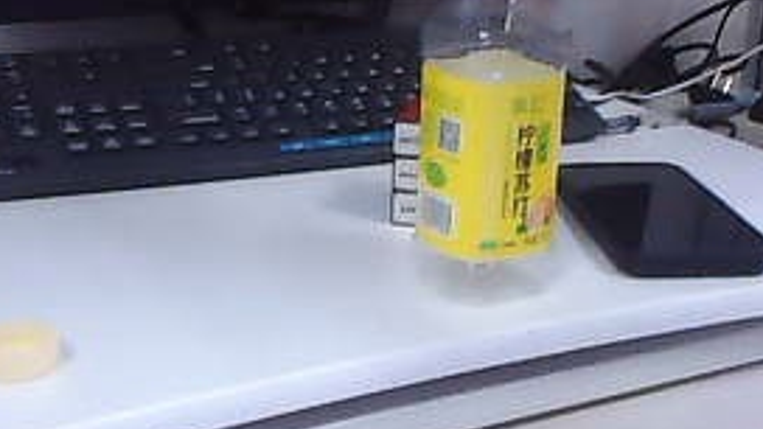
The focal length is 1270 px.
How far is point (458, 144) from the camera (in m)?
0.57
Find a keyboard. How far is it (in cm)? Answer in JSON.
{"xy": [49, 121], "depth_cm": 75.8}
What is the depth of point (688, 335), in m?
0.63
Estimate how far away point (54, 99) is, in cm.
78.0
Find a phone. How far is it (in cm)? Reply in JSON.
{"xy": [655, 220], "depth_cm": 68.0}
